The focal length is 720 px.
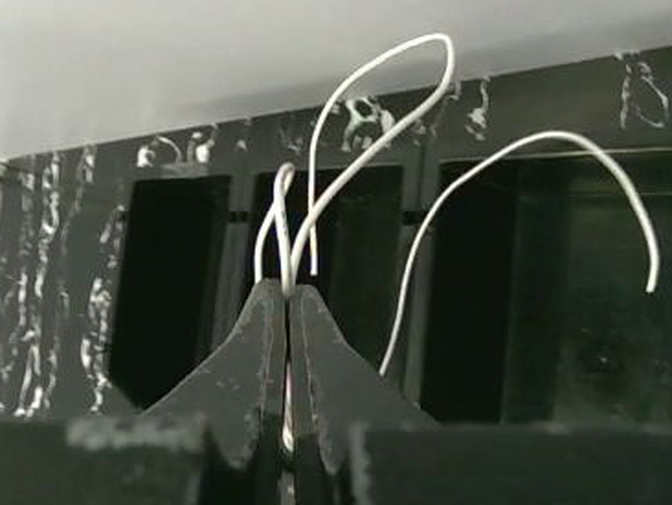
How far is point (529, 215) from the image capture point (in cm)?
37.4

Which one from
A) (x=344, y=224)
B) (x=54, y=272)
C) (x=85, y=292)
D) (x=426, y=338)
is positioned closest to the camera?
(x=426, y=338)

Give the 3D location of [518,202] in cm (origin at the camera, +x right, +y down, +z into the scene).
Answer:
(9.4, -2.6, 37.6)

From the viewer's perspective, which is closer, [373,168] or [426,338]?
[426,338]

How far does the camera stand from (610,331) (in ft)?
1.135

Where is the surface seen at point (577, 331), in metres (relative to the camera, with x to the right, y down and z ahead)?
(0.116, 0.038, 0.356)

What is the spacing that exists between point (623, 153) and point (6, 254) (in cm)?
66.6

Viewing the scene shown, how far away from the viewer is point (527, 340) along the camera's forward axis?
37.1 cm

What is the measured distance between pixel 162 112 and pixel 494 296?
30.0 cm

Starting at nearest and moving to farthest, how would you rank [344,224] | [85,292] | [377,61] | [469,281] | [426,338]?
[426,338], [469,281], [377,61], [344,224], [85,292]

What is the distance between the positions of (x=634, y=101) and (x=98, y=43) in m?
0.284

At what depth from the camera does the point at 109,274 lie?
0.623 metres

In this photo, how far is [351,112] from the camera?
469 mm

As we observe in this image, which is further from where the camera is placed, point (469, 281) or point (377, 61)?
point (377, 61)

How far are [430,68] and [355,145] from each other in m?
0.084

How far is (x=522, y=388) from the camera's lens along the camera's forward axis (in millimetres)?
371

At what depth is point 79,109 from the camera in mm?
538

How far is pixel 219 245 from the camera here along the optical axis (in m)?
0.526

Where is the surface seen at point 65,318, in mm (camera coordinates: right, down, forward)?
(-252, 61, 661)

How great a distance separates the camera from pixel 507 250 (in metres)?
0.371

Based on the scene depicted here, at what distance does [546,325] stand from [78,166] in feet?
1.609

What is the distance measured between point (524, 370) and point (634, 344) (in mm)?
56

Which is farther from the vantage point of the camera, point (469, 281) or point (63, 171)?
point (63, 171)
